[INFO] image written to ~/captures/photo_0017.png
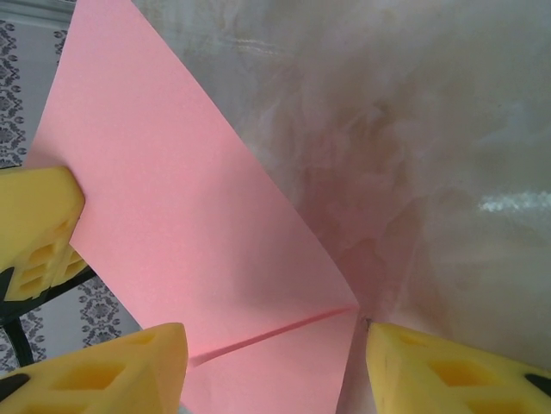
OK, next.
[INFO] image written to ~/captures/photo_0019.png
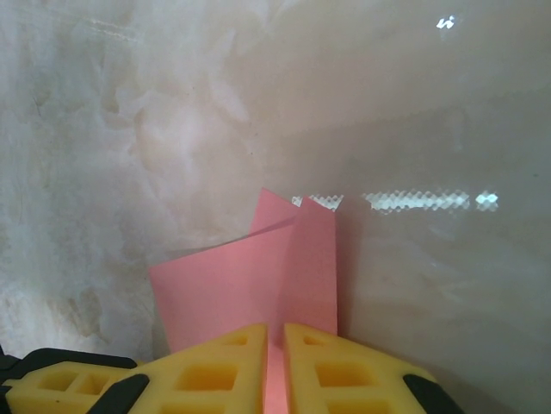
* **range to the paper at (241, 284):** 10.2 cm
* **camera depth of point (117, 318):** 15.5 cm
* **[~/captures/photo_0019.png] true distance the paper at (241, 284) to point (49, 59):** 15.6 cm
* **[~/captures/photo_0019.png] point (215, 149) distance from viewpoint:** 10.3 cm
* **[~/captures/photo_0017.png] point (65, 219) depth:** 11.1 cm
